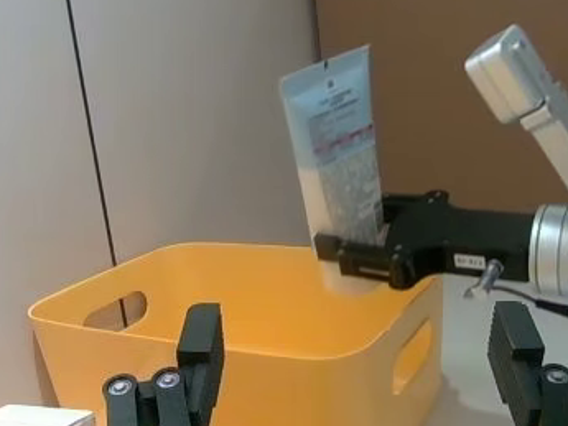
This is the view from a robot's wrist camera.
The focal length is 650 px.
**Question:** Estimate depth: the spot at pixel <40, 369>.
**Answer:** 538 mm, roughly.

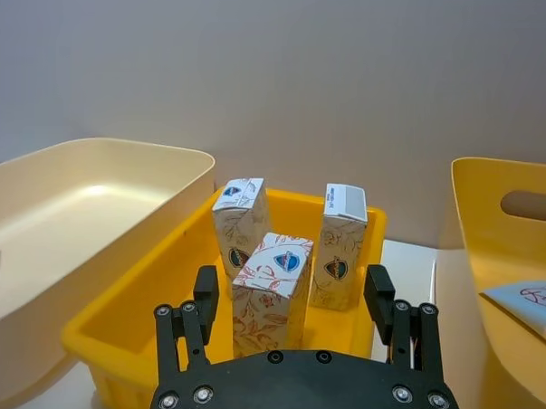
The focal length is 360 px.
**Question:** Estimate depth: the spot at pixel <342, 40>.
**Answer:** 360 mm, roughly.

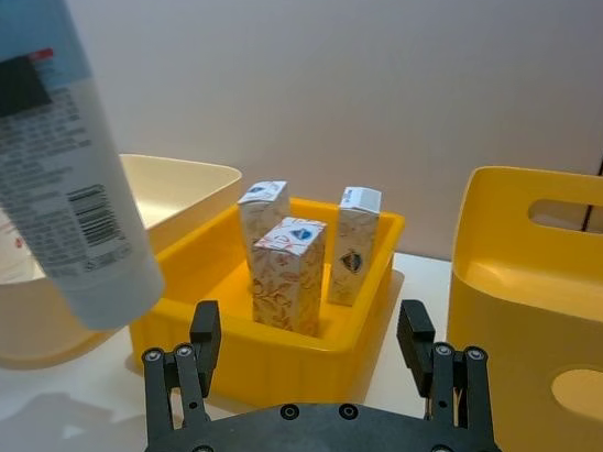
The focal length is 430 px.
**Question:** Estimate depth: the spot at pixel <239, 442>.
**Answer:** 113 mm, roughly.

